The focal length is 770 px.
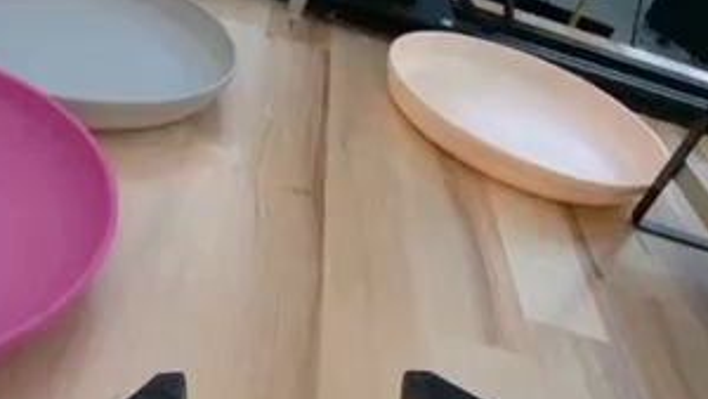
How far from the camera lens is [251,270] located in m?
0.303

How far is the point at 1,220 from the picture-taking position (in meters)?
0.266

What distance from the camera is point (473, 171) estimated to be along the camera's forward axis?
1.469 ft

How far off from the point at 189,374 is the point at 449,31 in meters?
0.393

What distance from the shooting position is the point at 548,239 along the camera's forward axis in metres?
0.413

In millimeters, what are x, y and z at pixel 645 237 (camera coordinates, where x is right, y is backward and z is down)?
(159, -455, 22)

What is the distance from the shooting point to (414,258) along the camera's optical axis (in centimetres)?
35.2

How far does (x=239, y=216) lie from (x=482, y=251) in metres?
0.121

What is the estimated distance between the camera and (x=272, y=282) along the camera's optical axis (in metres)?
0.301

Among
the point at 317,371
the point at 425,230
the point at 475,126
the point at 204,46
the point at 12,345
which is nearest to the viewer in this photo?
the point at 12,345

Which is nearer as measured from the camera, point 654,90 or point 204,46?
point 204,46

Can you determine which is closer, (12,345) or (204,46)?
(12,345)

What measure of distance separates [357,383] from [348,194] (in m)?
0.125

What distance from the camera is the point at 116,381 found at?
0.757ft

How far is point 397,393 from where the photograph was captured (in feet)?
0.906

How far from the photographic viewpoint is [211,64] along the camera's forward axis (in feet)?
1.418

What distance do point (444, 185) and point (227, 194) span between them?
13.2cm

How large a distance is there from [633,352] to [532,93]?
0.255 metres

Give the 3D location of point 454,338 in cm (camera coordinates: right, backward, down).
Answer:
(3.9, -31.4, 5.6)

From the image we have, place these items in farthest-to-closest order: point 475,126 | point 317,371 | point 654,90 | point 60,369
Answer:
point 654,90 > point 475,126 > point 317,371 > point 60,369

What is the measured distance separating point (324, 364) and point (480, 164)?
0.666 feet

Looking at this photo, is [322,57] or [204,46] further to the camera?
[322,57]

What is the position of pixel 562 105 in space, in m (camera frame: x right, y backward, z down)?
(0.142, -0.568, -0.064)
